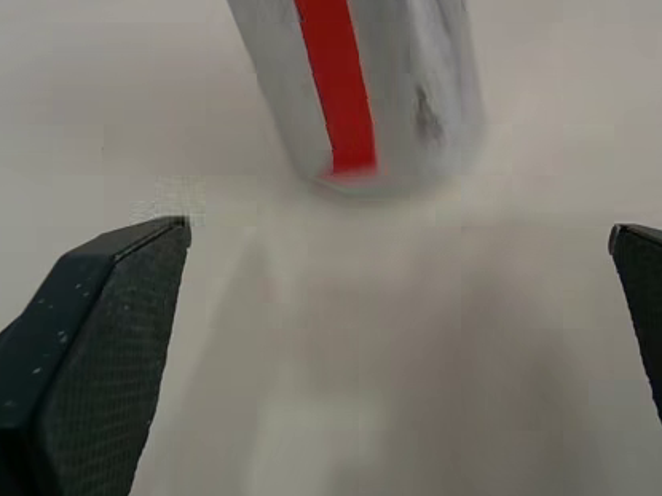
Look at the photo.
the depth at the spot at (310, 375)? 13.3 cm
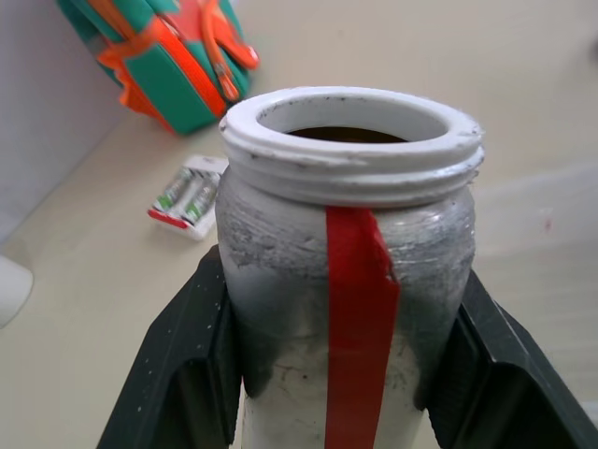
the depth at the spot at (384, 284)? 5.4 cm
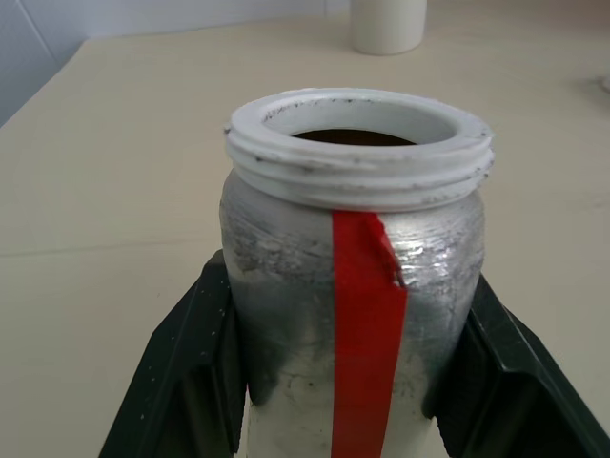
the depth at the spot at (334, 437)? 6.7 cm
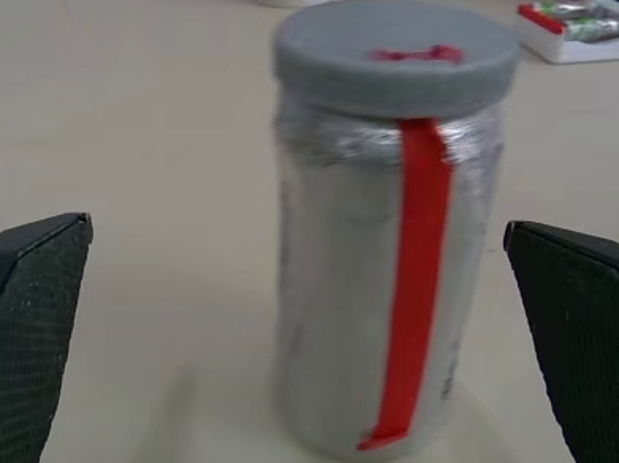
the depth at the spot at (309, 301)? 14.8 cm
